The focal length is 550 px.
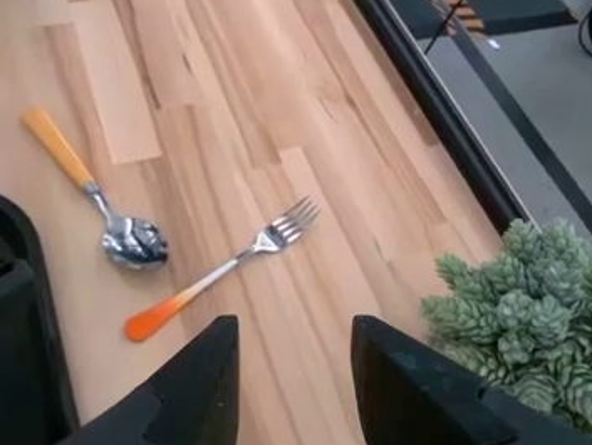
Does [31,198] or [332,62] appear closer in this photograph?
[31,198]

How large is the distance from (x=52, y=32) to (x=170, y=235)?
0.24m

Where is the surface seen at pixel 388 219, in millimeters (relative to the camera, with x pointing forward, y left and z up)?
(461, -75, 2)

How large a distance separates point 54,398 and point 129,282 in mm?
96

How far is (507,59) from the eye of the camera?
1981 mm

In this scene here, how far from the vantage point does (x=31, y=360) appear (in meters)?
0.34

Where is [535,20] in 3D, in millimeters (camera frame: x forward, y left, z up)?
(2135, -887, 746)

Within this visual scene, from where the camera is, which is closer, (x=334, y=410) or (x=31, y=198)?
(x=334, y=410)

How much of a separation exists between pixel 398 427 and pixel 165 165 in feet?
1.27

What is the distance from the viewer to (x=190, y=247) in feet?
1.34

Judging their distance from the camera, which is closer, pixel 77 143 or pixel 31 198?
pixel 31 198

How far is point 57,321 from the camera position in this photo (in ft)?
1.17

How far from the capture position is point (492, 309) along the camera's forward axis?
0.30m

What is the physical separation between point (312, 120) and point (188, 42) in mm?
144

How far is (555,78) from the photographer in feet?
6.49

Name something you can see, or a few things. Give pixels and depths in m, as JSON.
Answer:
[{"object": "fork", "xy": [230, 269], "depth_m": 0.406}, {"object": "spoon", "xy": [111, 212], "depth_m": 0.407}]

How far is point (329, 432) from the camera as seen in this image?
0.36 metres

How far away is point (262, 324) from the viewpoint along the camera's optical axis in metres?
0.39
